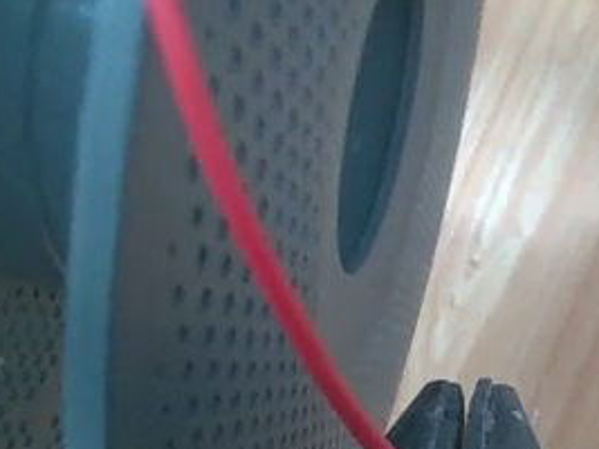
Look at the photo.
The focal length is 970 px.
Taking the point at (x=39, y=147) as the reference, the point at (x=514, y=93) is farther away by 0.21 meters.
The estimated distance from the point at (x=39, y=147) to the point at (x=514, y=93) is 0.24 meters.
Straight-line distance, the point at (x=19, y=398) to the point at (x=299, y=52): 0.09 meters.
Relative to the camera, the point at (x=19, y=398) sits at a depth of 0.17 meters.
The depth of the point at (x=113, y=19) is 0.08 meters.
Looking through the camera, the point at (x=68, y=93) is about 0.13 meters away.
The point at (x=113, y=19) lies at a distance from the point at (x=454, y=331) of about 0.24 meters.
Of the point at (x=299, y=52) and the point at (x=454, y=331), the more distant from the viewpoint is the point at (x=454, y=331).
